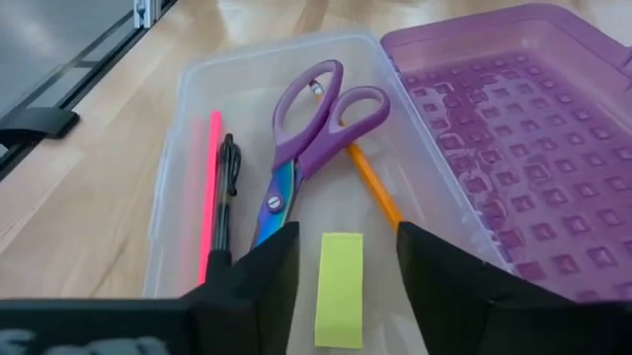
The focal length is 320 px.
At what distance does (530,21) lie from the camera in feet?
0.762

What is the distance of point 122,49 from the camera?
12.19 inches

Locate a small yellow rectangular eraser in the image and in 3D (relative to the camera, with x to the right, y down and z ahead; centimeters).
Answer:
[340, 289], at (1.0, 4.7, 13.6)

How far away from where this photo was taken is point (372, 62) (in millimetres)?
213

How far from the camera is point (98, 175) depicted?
20.6 cm

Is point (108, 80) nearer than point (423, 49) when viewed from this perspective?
No

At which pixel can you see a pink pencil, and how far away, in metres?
(210,192), 0.179 metres

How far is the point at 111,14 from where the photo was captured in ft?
1.196

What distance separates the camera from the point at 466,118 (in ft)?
0.675

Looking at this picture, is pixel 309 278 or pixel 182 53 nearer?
pixel 309 278

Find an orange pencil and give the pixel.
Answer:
(379, 196)

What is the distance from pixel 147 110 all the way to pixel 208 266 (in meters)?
0.154

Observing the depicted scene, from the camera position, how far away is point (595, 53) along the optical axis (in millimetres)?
201

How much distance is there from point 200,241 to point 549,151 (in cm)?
20.2

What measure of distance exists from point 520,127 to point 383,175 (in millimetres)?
95

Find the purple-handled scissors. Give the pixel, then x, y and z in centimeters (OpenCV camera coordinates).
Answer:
[300, 138], at (-1.0, -2.3, 18.5)

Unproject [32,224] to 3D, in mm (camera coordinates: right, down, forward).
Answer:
(-168, 27, 185)

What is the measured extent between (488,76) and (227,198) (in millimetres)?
200

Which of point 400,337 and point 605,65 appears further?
point 605,65

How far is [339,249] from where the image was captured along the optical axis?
0.486 ft

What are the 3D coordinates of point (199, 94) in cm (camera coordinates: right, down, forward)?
(-8.3, -6.0, 22.3)

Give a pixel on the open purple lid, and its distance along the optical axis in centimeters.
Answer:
(504, 128), 19.7 centimeters

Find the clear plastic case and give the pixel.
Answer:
(188,157)
